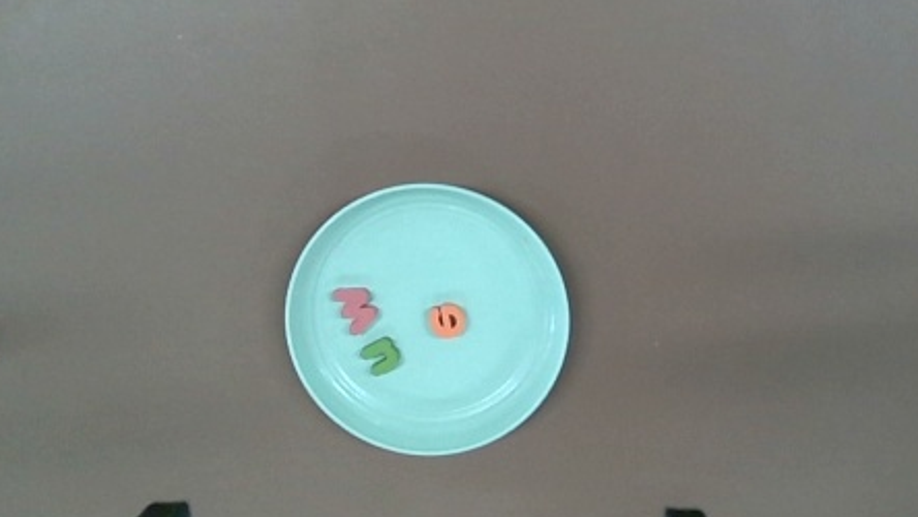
I'm curious how wide the blue plate @ x=424, y=247 is.
A: 198 mm
B: 302 mm
=> A
